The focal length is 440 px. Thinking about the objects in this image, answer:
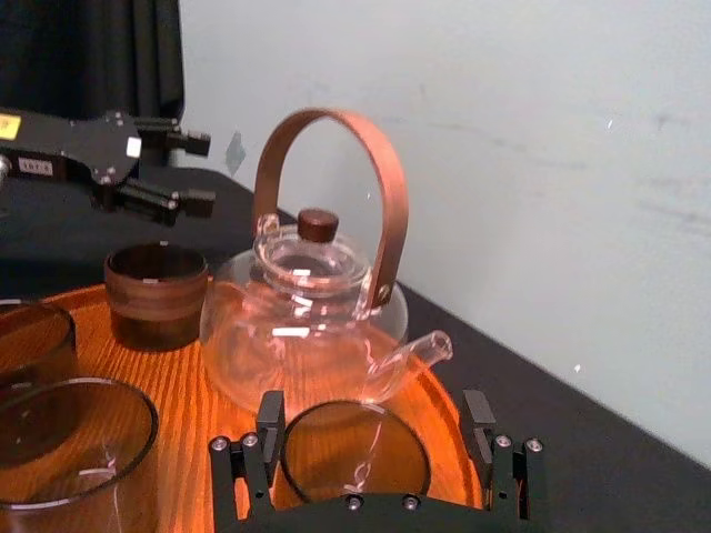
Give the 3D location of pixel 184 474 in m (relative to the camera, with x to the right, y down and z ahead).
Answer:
(-0.093, 0.108, 0.233)

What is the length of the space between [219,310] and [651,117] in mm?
331

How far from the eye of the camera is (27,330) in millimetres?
253

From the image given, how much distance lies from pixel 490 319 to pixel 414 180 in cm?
17.2

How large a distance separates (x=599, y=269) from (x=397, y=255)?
0.204m

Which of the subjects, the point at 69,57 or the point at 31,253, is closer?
the point at 31,253

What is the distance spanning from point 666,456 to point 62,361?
39.4 cm

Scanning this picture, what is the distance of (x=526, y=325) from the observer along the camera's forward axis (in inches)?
16.16

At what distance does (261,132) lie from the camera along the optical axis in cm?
71.4

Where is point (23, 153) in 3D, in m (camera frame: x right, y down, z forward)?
(-0.216, -0.077, 0.280)

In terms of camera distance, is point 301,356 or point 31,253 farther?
point 31,253

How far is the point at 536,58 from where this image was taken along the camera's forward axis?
36.7 cm

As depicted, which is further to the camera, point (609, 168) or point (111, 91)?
point (111, 91)

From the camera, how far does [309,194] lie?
640 mm

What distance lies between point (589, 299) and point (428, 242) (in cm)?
17.7

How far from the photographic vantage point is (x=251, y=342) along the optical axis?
0.265 metres

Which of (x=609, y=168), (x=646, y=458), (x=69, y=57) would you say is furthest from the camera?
(x=69, y=57)

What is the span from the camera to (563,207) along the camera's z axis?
0.369m

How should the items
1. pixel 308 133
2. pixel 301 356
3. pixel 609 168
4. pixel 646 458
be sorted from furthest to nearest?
pixel 308 133, pixel 609 168, pixel 646 458, pixel 301 356

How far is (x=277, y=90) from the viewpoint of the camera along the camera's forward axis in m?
0.662

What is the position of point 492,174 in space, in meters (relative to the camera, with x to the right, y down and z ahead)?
(0.128, -0.093, 0.414)

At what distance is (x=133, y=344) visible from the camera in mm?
315

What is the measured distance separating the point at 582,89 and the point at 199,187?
580 mm
